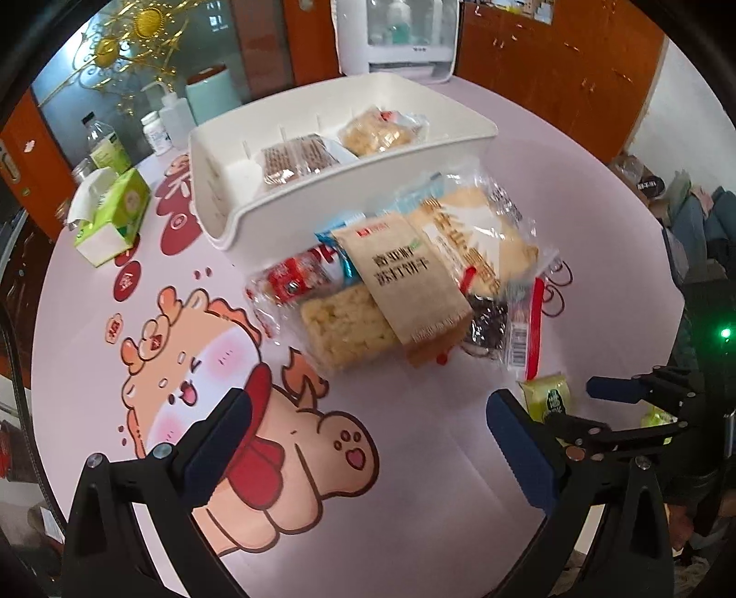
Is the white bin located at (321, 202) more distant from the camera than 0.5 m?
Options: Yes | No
No

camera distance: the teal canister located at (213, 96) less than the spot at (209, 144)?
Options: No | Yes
No

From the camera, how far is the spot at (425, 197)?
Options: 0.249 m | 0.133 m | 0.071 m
0.249 m

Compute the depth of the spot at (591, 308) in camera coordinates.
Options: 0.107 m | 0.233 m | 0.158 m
0.233 m

